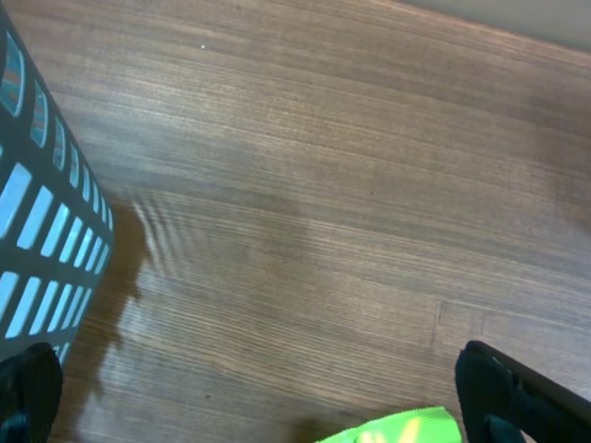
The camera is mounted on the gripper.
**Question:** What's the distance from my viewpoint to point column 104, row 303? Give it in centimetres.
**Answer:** Looks like 29.9 centimetres.

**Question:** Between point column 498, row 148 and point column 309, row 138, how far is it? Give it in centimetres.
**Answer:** Roughly 17.4 centimetres.

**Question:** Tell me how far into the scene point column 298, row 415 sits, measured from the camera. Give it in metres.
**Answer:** It's roughly 0.298 metres from the lens.

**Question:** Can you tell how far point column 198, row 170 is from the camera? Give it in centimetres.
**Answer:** Roughly 33.7 centimetres from the viewpoint.

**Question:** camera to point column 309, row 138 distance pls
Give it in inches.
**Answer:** It's roughly 14.1 inches from the lens.

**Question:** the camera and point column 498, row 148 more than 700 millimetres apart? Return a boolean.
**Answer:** False

